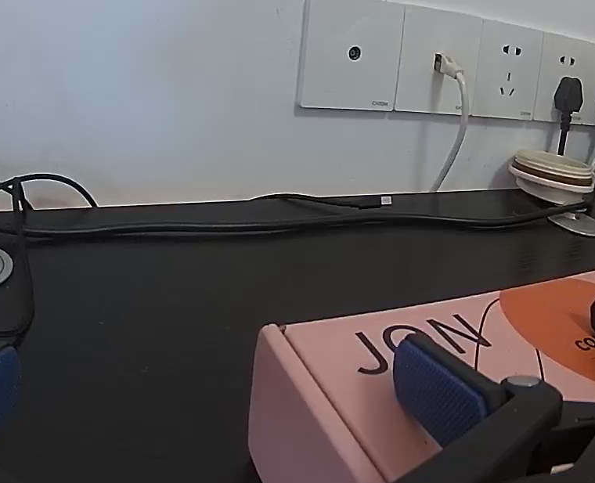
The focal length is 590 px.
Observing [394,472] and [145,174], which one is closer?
[394,472]

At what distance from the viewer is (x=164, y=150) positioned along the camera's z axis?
41.5 centimetres

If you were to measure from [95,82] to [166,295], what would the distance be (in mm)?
170

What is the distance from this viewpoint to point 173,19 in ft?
1.248

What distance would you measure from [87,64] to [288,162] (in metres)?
0.174

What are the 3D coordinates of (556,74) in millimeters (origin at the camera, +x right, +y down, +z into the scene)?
(269, -163, 539)

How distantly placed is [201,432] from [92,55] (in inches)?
10.64

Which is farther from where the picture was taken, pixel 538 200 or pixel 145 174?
pixel 538 200

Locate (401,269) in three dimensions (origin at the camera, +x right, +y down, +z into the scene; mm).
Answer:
(67, 18, 371)

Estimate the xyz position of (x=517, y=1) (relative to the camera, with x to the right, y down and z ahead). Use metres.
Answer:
(0.215, -0.220, 0.493)

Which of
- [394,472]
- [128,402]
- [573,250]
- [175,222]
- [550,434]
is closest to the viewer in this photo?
[550,434]

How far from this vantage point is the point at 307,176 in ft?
1.548

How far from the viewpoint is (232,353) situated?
0.883ft

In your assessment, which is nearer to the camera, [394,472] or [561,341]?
[394,472]

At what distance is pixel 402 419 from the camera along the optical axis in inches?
5.89

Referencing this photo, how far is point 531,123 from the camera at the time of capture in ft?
1.806

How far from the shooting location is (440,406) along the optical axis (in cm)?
12.3

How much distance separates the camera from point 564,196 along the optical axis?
0.508 m

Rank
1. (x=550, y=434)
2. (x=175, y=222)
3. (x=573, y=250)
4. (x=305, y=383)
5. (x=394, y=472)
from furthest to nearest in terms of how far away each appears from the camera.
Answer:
(x=573, y=250)
(x=175, y=222)
(x=305, y=383)
(x=394, y=472)
(x=550, y=434)

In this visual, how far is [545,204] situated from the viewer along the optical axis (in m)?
0.515

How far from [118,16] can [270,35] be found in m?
0.113

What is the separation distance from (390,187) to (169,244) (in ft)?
0.742

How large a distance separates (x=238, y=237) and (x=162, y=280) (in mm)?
78
